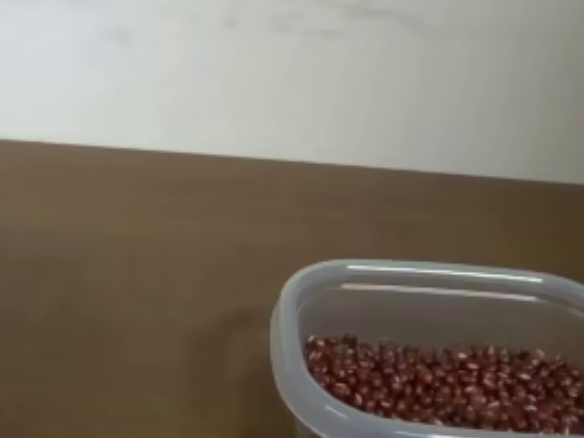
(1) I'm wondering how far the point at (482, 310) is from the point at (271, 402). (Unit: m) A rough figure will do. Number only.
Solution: 0.11
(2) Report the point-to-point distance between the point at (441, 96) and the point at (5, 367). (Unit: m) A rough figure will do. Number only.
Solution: 0.42
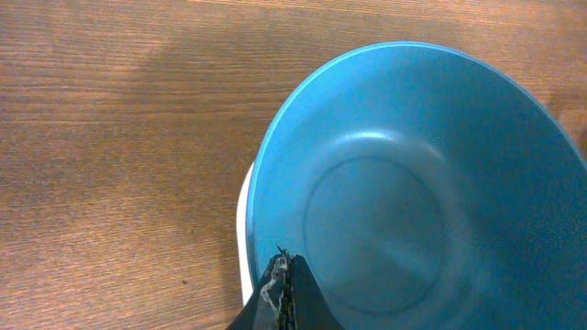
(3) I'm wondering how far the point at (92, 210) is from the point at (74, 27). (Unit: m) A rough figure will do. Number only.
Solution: 0.14
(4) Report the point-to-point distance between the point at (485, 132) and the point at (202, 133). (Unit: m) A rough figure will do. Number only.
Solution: 0.18
